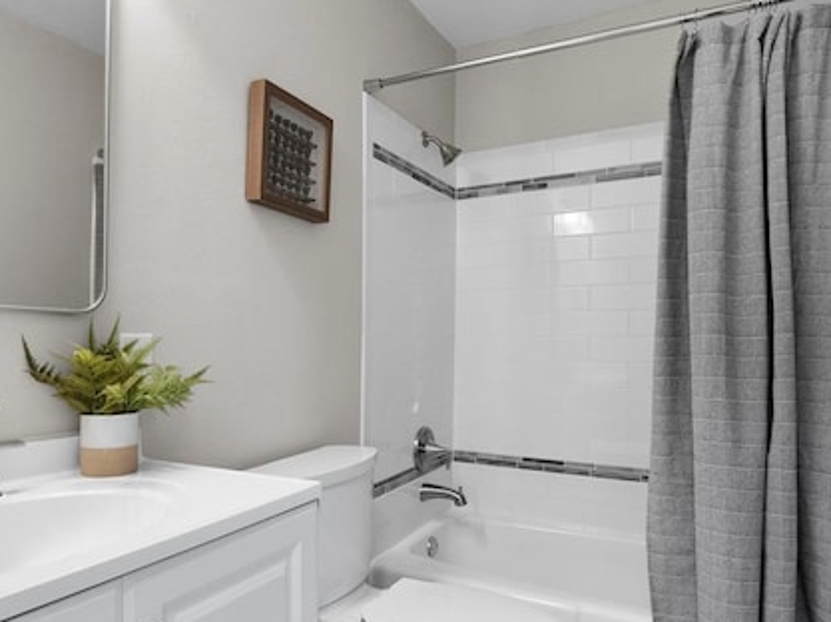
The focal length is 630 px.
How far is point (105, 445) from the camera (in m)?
1.165
